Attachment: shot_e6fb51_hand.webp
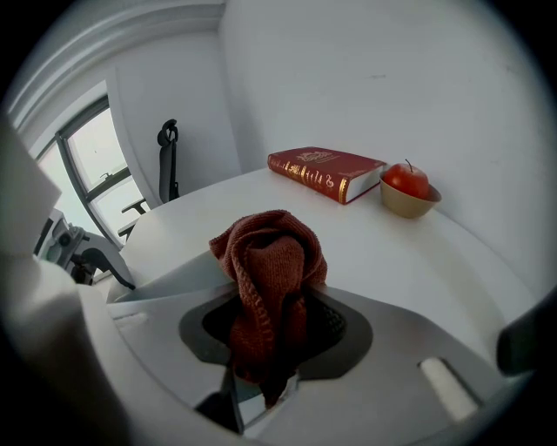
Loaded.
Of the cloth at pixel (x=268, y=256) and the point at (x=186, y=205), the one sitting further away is the point at (x=186, y=205).
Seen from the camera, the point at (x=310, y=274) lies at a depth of 95 mm.
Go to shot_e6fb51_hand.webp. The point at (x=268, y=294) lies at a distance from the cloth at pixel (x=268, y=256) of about 24 mm.
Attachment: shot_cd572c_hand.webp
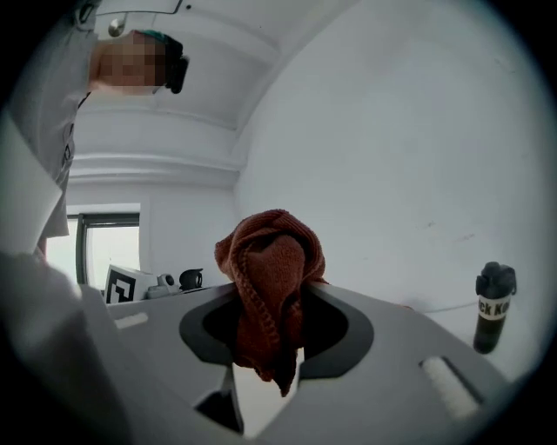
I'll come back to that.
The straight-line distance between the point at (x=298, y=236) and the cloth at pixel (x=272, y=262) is 30 mm.
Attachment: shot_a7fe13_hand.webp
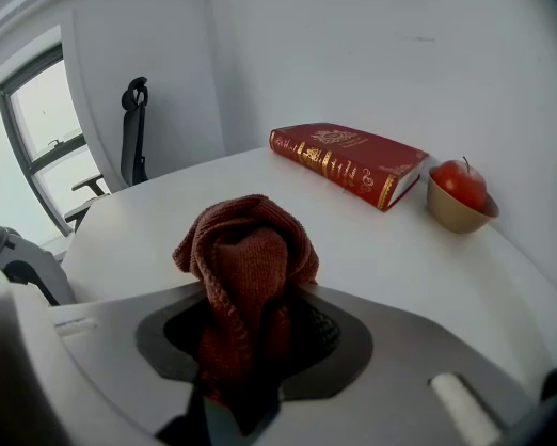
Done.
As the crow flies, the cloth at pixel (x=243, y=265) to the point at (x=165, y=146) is 1431 mm.
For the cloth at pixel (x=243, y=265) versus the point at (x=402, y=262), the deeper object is the point at (x=402, y=262).
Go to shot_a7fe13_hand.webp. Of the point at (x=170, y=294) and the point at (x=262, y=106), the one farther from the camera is the point at (x=262, y=106).
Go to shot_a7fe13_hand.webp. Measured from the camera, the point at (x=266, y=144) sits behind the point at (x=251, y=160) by 392 mm.
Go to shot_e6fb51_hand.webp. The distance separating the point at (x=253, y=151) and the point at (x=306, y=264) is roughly 1033 mm.
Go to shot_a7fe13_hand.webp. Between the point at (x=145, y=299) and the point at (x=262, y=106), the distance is 766 mm.
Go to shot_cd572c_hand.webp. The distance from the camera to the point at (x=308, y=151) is 710 mm.
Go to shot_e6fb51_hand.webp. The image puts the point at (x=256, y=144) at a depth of 827 mm.
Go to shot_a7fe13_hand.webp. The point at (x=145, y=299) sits 58 mm from the camera.
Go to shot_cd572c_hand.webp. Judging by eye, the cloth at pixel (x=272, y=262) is 79 mm from the camera.
